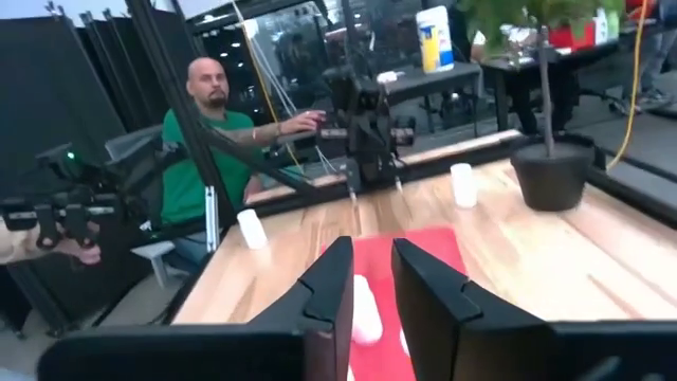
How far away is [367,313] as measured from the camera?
393 millimetres

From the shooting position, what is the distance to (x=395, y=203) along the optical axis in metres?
0.747

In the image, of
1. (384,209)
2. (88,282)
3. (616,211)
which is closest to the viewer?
(616,211)

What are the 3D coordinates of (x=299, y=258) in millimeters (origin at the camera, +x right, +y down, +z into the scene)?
(-86, 125, 640)

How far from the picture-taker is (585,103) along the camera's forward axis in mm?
3527

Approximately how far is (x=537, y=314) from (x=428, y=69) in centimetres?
123.0

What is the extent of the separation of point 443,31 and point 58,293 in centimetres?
271.1

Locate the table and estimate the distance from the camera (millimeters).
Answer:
(286, 243), 712 millimeters

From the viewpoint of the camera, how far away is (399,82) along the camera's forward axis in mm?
1452

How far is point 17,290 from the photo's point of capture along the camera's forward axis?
2.462 m

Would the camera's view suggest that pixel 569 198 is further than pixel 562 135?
No

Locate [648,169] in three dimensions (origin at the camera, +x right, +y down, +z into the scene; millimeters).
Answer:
(2048, -150, 2290)

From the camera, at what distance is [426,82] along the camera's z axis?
4.456 ft

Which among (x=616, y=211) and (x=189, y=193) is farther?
(x=189, y=193)

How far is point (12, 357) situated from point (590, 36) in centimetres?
444.1

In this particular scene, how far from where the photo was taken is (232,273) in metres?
0.652

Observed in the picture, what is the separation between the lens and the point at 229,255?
729 mm

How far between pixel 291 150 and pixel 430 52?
0.696 m
